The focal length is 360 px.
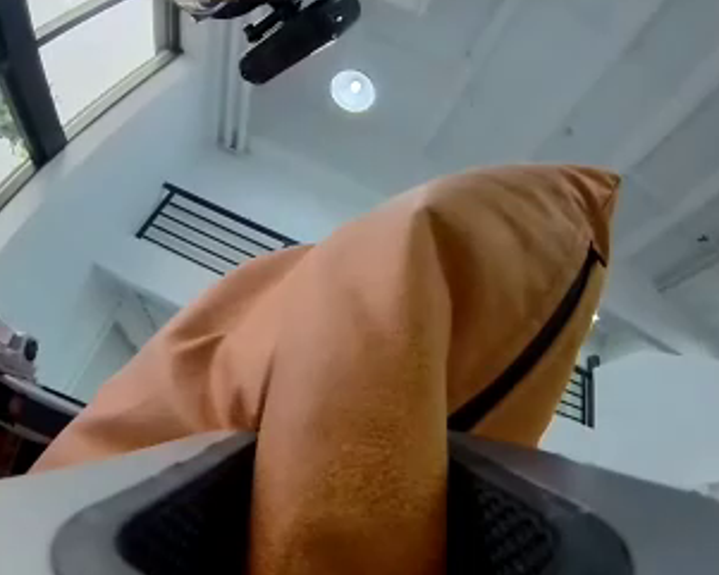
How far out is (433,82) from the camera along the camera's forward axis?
4.41m

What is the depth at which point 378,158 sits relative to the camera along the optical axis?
5338 millimetres

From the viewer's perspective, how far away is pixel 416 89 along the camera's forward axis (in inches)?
179.33

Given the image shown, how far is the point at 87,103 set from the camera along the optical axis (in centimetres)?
255.8

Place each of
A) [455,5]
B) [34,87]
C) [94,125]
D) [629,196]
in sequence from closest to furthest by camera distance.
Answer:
1. [34,87]
2. [94,125]
3. [455,5]
4. [629,196]

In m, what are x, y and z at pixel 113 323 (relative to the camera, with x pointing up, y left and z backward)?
(-0.524, 3.235, -4.216)

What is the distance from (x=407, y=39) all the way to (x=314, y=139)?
6.484 ft

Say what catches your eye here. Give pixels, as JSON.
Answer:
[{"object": "orange pillow", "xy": [352, 526]}]

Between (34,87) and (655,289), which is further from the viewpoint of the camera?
(655,289)

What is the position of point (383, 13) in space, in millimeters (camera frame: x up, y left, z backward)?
(3415, -331, -3786)

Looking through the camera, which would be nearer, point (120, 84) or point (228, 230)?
point (120, 84)

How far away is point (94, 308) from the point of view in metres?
3.58

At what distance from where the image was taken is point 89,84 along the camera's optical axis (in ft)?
8.10

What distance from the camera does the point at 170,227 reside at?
3.88 metres

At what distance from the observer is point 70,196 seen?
2395mm

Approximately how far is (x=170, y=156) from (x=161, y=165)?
194 mm

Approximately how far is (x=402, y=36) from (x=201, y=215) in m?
3.41

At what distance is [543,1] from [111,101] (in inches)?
185.80
